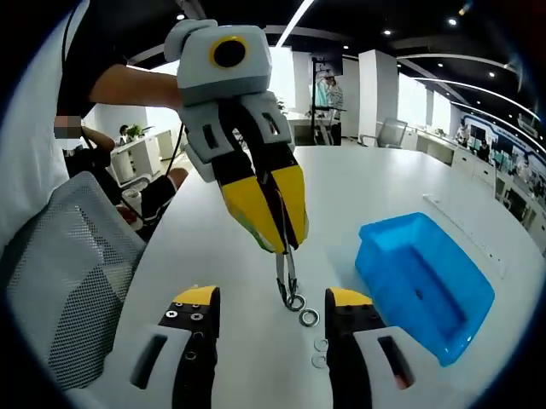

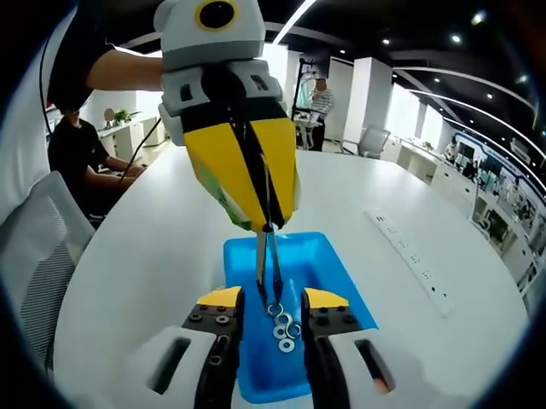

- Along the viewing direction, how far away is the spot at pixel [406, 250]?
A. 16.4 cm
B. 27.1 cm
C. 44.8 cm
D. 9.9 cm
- B.
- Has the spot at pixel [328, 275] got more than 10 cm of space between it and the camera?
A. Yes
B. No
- A.
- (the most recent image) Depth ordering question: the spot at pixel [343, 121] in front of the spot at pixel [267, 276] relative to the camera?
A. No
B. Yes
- A.
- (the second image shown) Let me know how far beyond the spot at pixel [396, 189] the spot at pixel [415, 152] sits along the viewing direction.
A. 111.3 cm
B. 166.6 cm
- B.
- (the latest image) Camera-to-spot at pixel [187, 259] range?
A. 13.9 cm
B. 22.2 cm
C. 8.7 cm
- B.
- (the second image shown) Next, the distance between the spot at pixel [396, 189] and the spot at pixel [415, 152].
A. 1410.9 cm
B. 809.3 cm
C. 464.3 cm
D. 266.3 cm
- D.
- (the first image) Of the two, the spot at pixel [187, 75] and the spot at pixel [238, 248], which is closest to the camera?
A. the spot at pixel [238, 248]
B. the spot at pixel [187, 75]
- B.
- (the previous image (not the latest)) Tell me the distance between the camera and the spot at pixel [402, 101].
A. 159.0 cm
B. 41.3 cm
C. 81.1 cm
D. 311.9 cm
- D.
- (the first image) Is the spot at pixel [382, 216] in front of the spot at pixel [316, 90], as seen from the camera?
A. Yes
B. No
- A.
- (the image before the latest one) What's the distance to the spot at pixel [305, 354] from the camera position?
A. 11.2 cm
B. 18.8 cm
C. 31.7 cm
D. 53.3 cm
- A.
